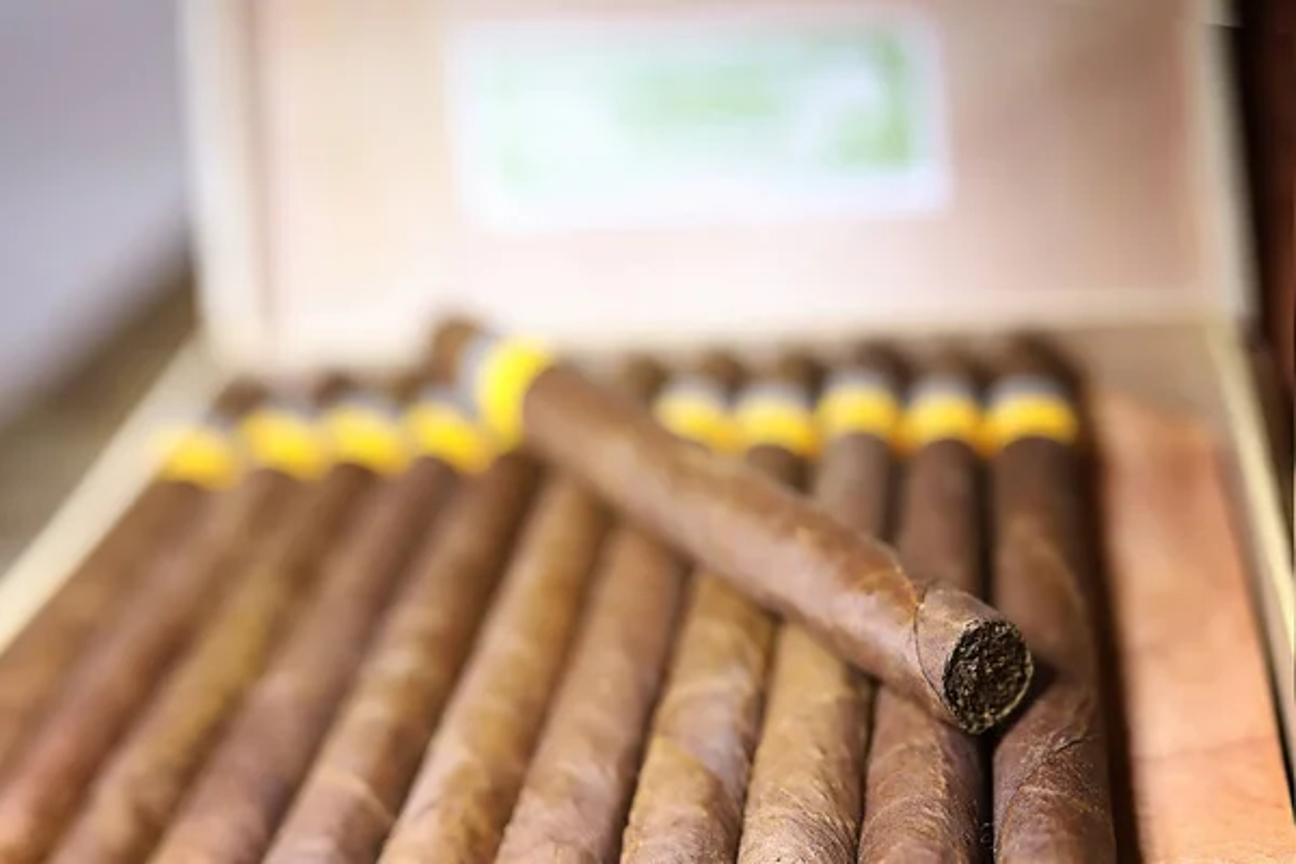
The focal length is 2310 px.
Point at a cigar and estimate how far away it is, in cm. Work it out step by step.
Location: (750, 532)
Endpoints: (439, 338), (1018, 700)
Span in pixels = sqrt((1018 - 439)^2 + (700 - 338)^2) = 683 px
Real span ≈ 9.1 cm
Depth = focal length * real span / span in pixels = 2310 * 9.1 / 683 = 30.8 cm
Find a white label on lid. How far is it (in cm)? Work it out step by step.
Location: (694, 122)
Endpoints: (452, 126), (940, 113)
Span in pixels = sqrt((940 - 452)^2 + (126 - 113)^2) = 488 px
Real span ≈ 8.3 cm
Depth = focal length * real span / span in pixels = 2310 * 8.3 / 488 = 39.3 cm
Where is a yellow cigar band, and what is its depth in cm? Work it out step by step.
Location: (508, 387)
Endpoints: (502, 446), (519, 342)
Span in pixels = sqrt((519 - 502)^2 + (446 - 342)^2) = 105 px
Real span ≈ 1.6 cm
Depth = focal length * real span / span in pixels = 2310 * 1.6 / 105 = 35.2 cm
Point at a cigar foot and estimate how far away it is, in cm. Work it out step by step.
Location: (970, 657)
Endpoints: (932, 586), (1003, 720)
Span in pixels = sqrt((1003 - 932)^2 + (720 - 586)^2) = 152 px
Real span ≈ 1.8 cm
Depth = focal length * real span / span in pixels = 2310 * 1.8 / 152 = 27.4 cm
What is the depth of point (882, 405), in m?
0.350
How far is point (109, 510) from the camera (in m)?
0.358
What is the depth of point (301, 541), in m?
0.340
